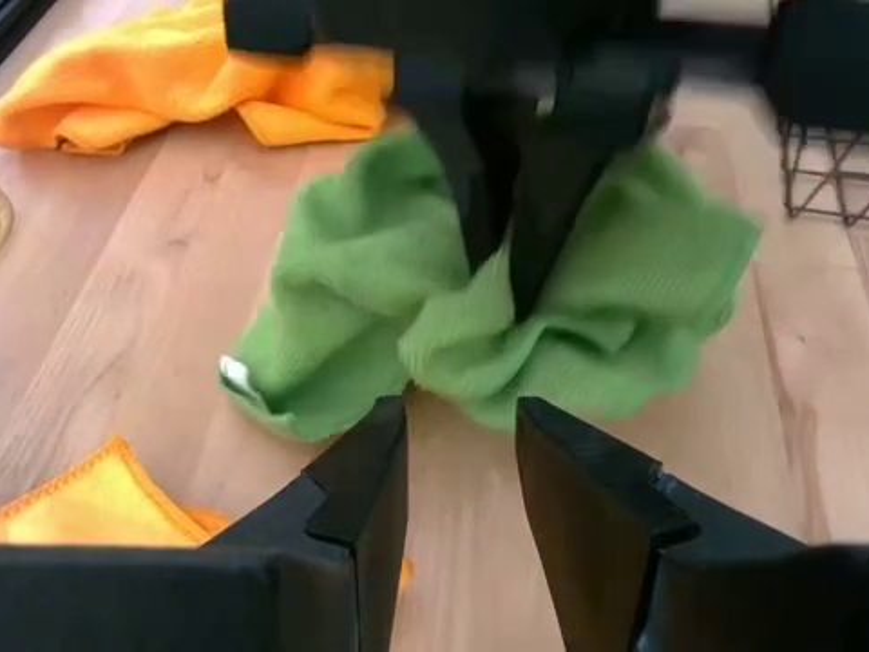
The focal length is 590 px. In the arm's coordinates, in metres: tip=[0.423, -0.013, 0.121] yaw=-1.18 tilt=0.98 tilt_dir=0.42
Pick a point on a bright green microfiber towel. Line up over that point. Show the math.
Bright green microfiber towel: pixel (379, 317)
Spot straight below the gripper: (455, 589)
Gap right in the image ≈ -0.024 m
Gap up in the image ≈ 0.076 m
Image right, in the arm's axes = (cos(yaw), sin(yaw)) = (cos(-1.18), sin(-1.18)) = (0.381, -0.925)
Image up, in the arm's axes = (-sin(yaw), cos(yaw)) = (0.925, 0.381)
Move = gap right * image right + gap up * image up = -0.024 * (0.381, -0.925) + 0.076 * (0.925, 0.381) = (0.061, 0.051) m
Goal = tip + move = (0.423, -0.013) + (0.061, 0.051) = (0.484, 0.038) m
Length of the move = sqrt(0.061^2 + 0.051^2) = 0.080 m
Lined up before moving (within 0.02 m)? 0.080 >= 0.02, so no
